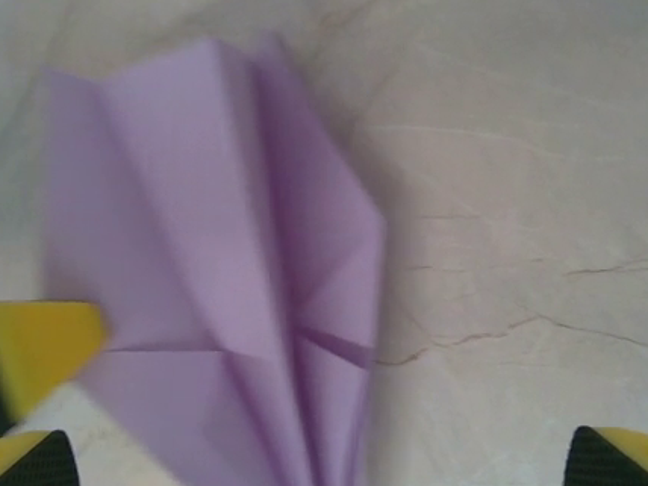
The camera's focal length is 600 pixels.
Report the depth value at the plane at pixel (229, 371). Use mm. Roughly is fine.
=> 193 millimeters
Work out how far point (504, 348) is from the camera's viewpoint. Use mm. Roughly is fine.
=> 193 millimeters
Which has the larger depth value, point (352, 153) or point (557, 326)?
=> Point (352, 153)
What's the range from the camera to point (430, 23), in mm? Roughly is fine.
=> 200 millimeters
